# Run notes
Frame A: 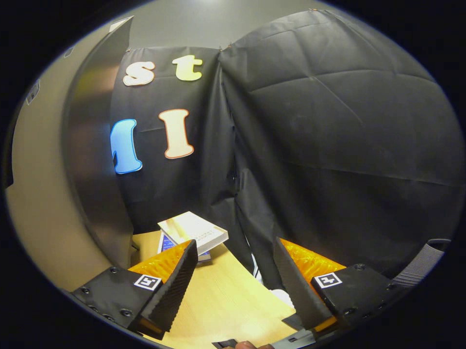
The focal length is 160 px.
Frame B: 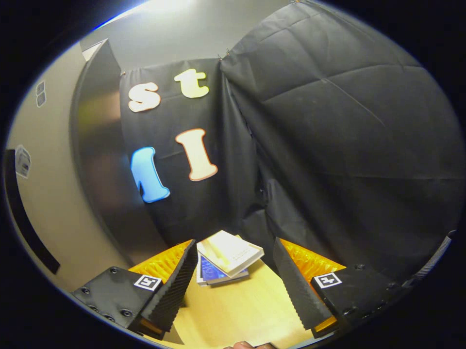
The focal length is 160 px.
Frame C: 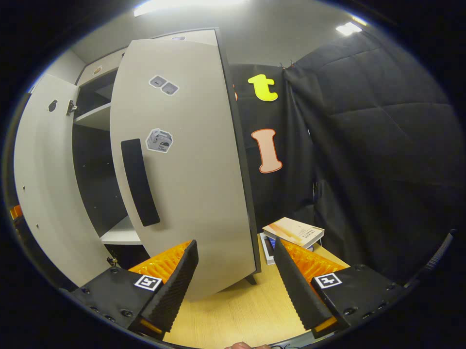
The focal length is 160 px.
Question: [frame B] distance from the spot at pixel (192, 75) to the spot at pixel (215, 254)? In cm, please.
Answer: I get 115.5 cm.

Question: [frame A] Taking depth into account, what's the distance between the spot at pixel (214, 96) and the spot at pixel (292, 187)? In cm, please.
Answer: Around 77.0 cm.

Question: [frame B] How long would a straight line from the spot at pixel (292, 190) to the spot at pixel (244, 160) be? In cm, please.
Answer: roughly 33.6 cm

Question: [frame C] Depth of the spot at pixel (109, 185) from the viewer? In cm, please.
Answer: Somewhere near 46.6 cm.

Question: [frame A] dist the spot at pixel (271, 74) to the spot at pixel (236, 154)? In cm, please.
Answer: It comes to 53.8 cm.

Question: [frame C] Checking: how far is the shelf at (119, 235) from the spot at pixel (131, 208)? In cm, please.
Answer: Straight line: 25.8 cm.

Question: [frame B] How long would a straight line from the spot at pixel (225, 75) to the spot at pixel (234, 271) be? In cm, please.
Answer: approx 120.8 cm

